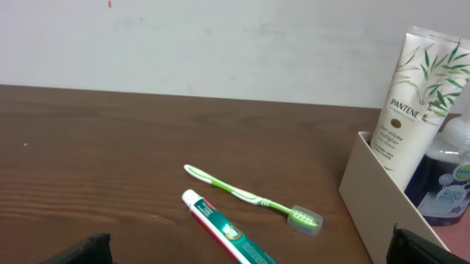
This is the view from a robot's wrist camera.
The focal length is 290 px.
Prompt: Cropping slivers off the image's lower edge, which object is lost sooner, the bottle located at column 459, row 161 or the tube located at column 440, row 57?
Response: the bottle

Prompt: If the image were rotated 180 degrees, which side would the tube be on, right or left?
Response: left

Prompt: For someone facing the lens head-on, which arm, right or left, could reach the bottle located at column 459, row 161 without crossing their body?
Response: left

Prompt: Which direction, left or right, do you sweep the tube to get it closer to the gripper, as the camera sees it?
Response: left

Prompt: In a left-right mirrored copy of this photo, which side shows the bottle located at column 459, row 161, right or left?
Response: left

